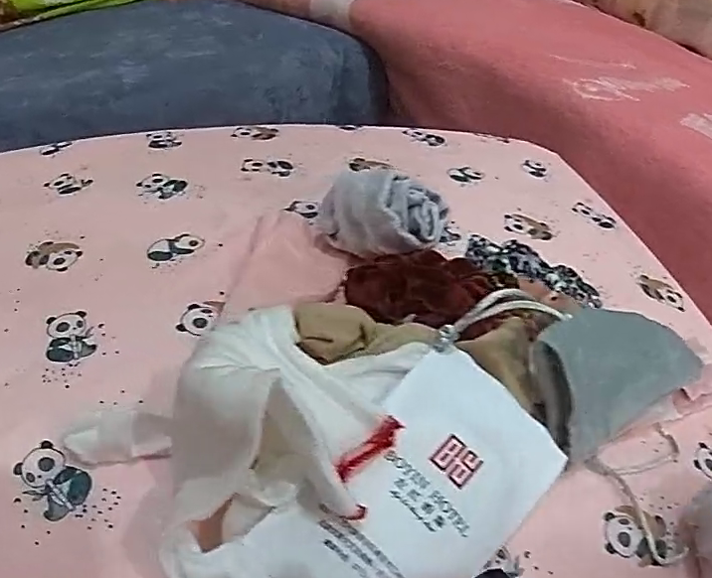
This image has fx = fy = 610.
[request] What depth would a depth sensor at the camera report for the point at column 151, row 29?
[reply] Around 77.7 centimeters
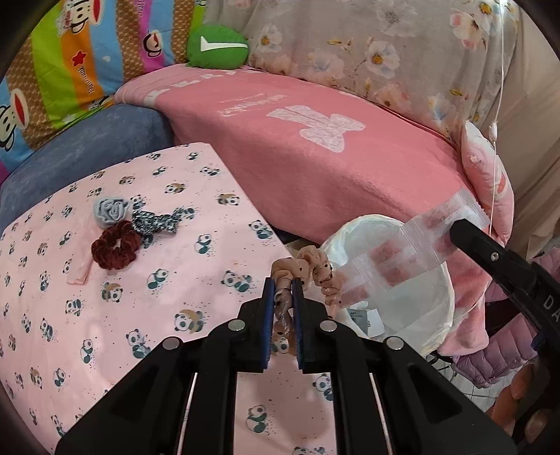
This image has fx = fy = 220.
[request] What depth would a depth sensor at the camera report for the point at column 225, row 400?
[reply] Around 4.2 centimeters
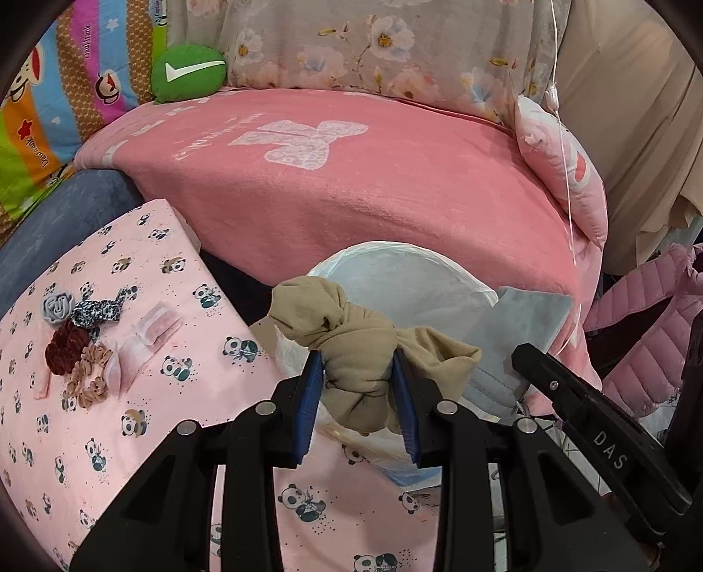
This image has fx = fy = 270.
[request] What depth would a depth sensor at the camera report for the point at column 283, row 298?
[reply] Around 11.4 centimeters
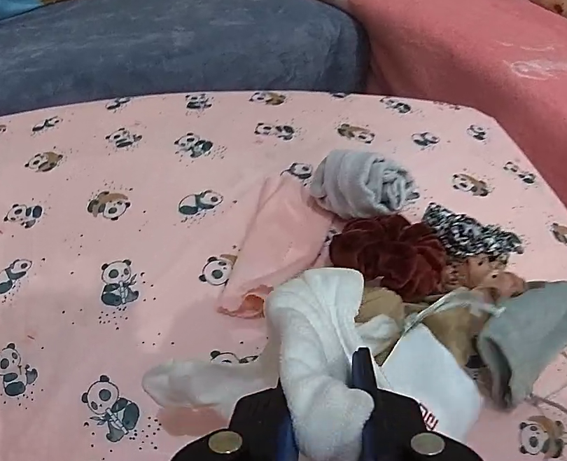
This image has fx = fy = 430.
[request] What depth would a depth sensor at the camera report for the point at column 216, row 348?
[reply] Around 23.2 centimeters
